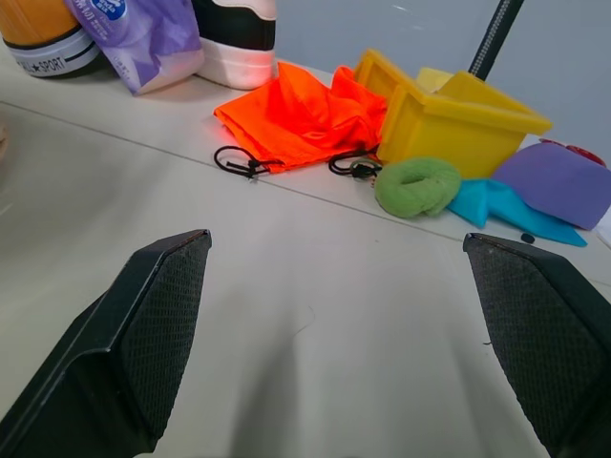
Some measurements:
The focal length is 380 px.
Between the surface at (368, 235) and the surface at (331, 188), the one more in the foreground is the surface at (368, 235).
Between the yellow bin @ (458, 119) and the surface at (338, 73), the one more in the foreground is the yellow bin @ (458, 119).
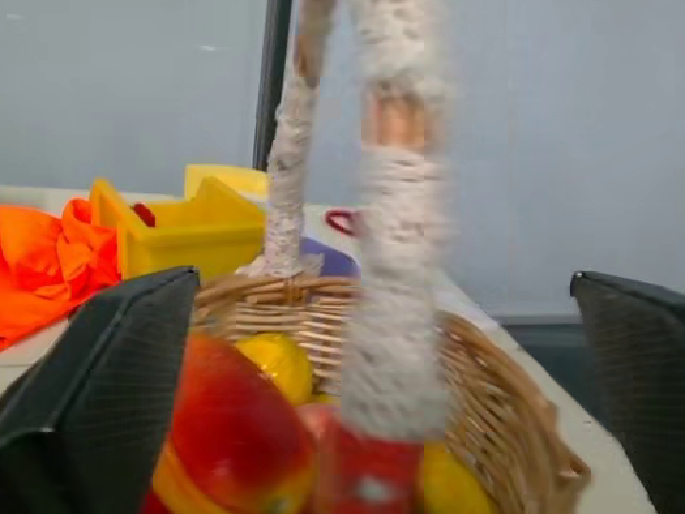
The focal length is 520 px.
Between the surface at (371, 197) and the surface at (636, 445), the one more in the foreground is the surface at (636, 445).
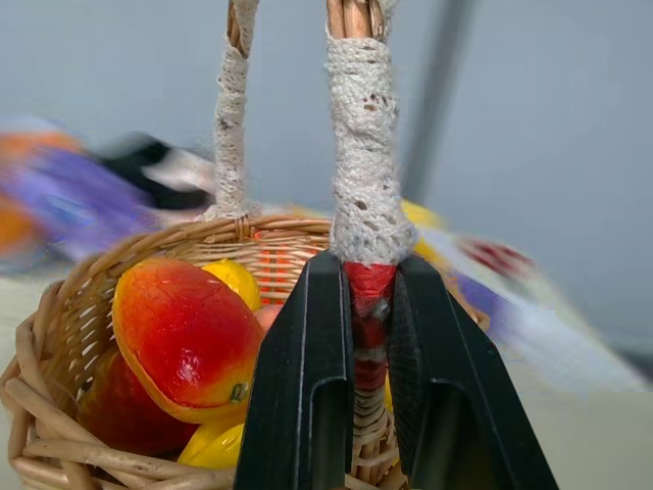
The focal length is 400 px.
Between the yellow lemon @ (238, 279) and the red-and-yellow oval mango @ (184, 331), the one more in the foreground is the red-and-yellow oval mango.
